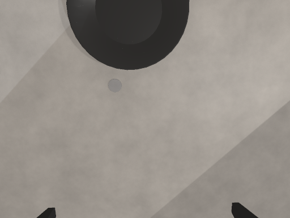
closer to camera (the point at <179, 33> vs the point at <271, 202>): the point at <179, 33>
camera range to the plate @ <128, 29>: 37.6 centimetres
distance from camera to the point at <123, 20>: 37.2 centimetres
camera depth of the point at <84, 143>: 43.1 centimetres
distance from camera to the coin @ <115, 85>: 40.2 centimetres
